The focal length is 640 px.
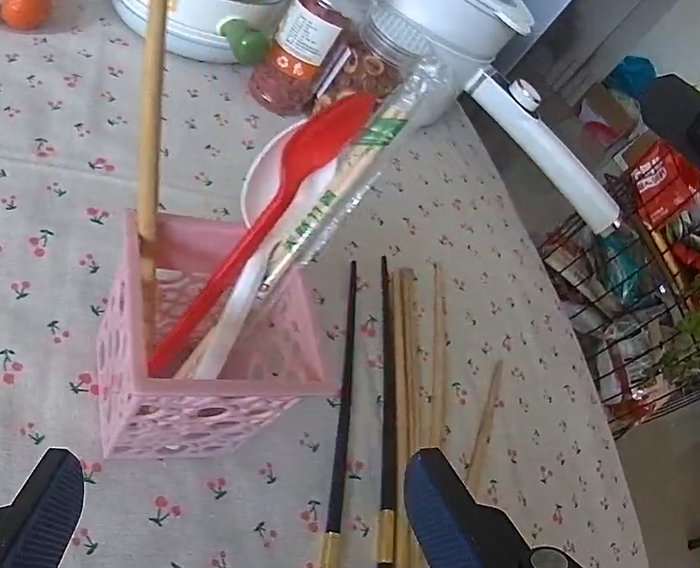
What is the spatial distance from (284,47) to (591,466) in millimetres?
450

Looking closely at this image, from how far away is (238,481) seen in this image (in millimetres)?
258

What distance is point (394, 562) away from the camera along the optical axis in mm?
276

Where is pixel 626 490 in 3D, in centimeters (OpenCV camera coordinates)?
(28.8, 19.6, 45.0)

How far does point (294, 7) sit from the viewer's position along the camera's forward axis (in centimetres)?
38.5

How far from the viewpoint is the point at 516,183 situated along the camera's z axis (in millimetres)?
1389

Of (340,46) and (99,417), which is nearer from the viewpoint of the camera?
(99,417)

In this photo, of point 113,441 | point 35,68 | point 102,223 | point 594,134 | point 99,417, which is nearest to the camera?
point 113,441

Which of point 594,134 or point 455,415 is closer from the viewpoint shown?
point 455,415

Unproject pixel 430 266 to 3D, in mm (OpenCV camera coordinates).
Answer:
(69, -16, 450)

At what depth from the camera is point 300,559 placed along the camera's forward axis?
25.2 cm

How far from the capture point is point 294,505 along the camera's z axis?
26.7 centimetres

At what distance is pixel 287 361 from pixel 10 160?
0.22 m

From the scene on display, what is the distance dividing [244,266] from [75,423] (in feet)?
0.38

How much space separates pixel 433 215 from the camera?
1.631ft

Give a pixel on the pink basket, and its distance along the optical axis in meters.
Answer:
[216,341], 0.218 meters

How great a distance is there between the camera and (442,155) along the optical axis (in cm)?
57.1

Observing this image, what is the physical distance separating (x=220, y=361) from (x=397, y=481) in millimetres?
149
